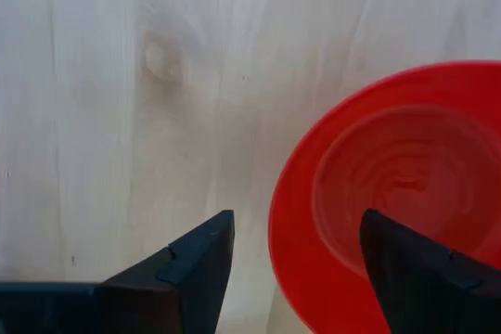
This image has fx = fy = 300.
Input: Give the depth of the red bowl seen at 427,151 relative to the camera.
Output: That's 14.0 cm.
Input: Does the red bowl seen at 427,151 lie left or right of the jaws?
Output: Confirmed: right.
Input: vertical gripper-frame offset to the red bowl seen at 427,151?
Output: Move 1.6 cm up.
